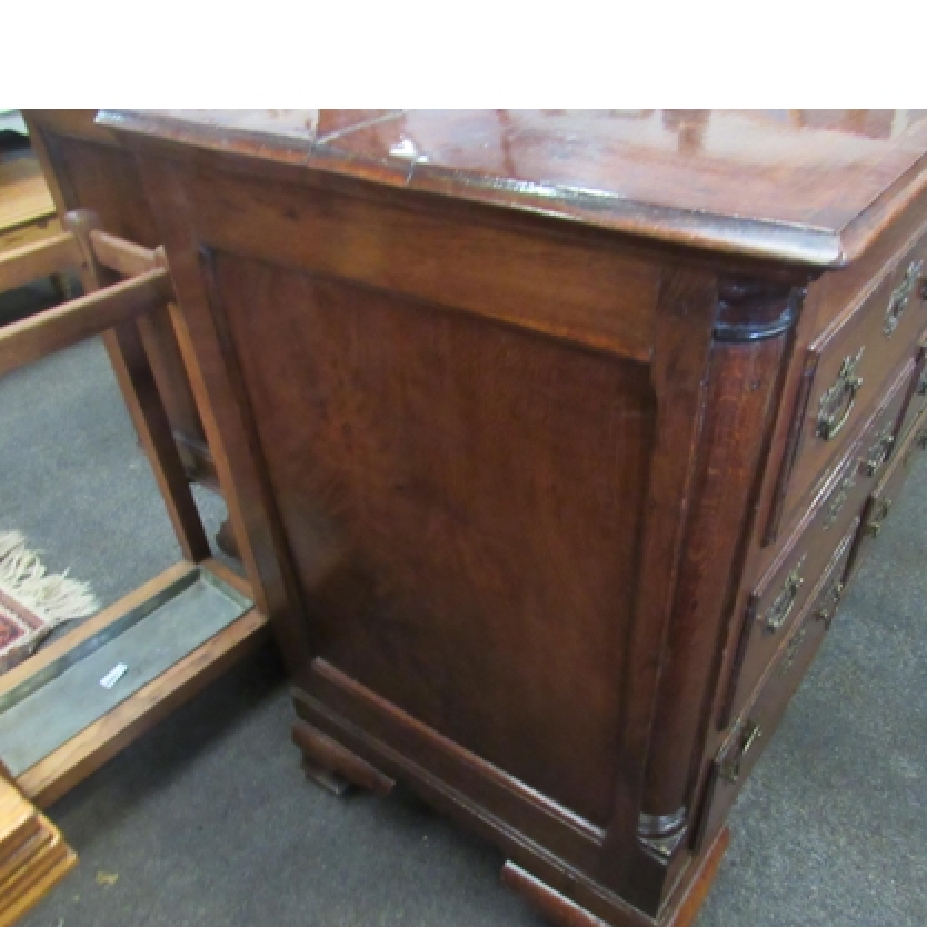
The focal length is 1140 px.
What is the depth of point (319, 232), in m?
0.981
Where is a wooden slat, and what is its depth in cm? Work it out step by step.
Position in the image: (147, 390)
Edge pixels: (90, 212), (201, 559)
Size in pixels = sqrt((201 - 90)^2 + (559 - 212)^2) = 364 px
Real size: about 52.1 cm
Distance from the camera = focal length * real size / size in pixels = 1140 * 52.1 / 364 = 163.2 cm
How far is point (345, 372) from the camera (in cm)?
107.5
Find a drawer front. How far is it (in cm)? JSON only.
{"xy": [868, 354], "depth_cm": 107.1}
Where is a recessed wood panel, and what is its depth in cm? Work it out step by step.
Position in the image: (454, 512)
Edge pixels: (223, 254), (605, 810)
Size in pixels = sqrt((605 - 223)^2 + (810 - 254)^2) = 675 px
Real size: about 65.1 cm
Distance from the camera = focal length * real size / size in pixels = 1140 * 65.1 / 675 = 109.9 cm
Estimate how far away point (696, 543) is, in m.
0.926
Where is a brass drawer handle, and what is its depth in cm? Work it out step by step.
Position in the image: (839, 399)
Edge pixels: (823, 439), (863, 347)
Size in pixels = sqrt((863 - 823)^2 + (439 - 347)^2) = 100 px
Real size: about 8.6 cm
Distance from the camera = focal length * real size / size in pixels = 1140 * 8.6 / 100 = 98.0 cm
